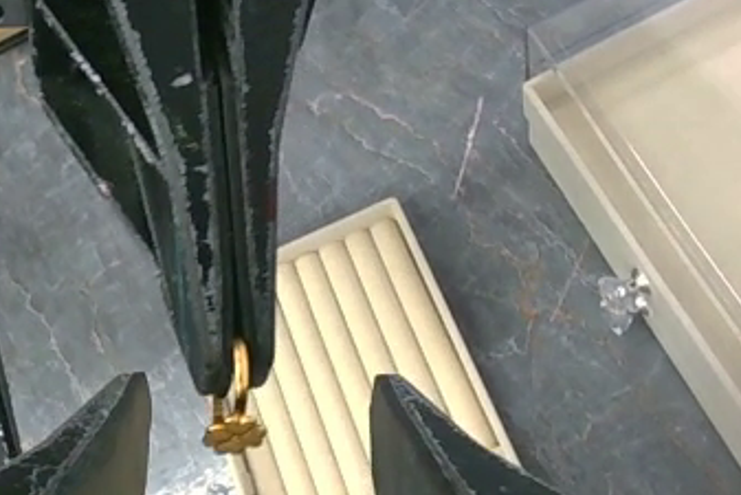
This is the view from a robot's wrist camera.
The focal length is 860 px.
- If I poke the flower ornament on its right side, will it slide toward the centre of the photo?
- No
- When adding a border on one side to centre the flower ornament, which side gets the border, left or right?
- Left
